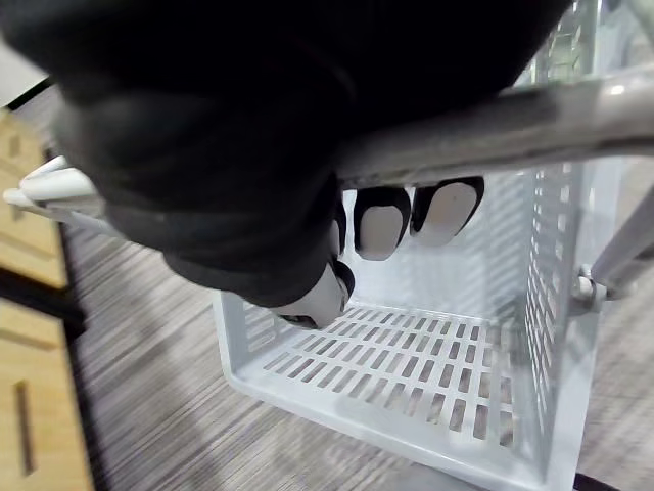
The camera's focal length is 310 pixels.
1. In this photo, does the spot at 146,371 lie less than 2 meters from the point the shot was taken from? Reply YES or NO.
YES
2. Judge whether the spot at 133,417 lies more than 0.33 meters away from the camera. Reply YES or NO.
YES
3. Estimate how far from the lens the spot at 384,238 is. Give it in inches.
3.9 inches
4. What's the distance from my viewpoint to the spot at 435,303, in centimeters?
36.3 centimeters
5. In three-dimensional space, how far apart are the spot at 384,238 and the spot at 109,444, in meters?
0.912 meters
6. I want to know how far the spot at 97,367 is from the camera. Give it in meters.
0.814 meters
